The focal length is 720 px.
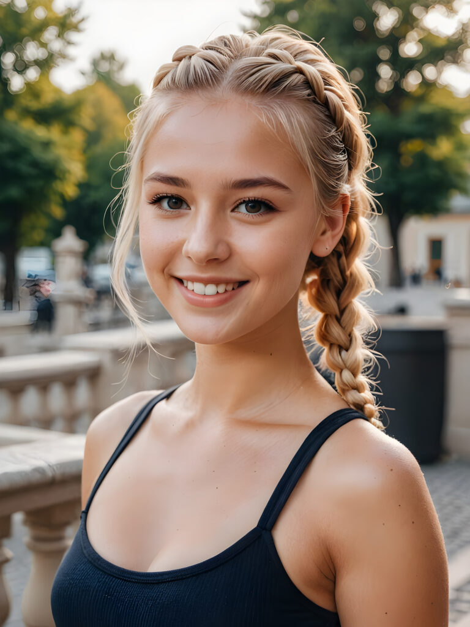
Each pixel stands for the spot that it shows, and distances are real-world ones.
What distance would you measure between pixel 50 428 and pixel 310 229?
14.2 feet

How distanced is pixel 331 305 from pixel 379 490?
56cm

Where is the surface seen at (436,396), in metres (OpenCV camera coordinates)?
(1.90, 0.78, 6.83)

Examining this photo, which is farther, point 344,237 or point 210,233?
point 344,237

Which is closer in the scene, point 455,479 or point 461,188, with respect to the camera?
point 455,479

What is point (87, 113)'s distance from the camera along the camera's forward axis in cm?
2812

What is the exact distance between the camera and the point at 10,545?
5195 millimetres

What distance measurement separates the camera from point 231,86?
1455mm

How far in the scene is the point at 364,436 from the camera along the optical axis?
1.37 m

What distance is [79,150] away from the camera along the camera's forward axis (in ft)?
96.9

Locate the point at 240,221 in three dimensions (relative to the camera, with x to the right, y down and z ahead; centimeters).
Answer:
(1, -18, 144)

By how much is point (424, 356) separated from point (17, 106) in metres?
21.7

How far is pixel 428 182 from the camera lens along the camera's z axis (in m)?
30.8

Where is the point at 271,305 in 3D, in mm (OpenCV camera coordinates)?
(74, -17, 1472)

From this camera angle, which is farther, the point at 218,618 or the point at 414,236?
the point at 414,236

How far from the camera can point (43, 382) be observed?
5.25 metres

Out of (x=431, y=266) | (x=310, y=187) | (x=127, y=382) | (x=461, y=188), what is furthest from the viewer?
(x=431, y=266)

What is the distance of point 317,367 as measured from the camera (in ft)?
6.38

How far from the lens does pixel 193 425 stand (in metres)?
1.69

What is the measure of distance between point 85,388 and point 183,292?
14.0 ft

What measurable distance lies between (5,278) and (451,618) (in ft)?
81.1

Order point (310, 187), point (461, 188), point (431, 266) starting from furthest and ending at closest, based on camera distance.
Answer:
point (431, 266), point (461, 188), point (310, 187)

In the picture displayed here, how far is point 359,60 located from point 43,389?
28.1 metres
